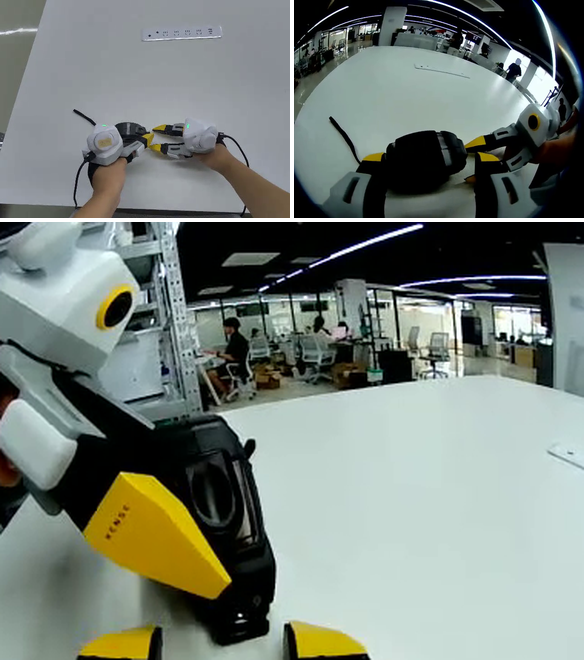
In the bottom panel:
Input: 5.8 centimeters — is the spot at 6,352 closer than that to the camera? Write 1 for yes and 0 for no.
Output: 0
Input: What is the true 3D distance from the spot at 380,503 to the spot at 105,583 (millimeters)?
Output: 191 millimeters.
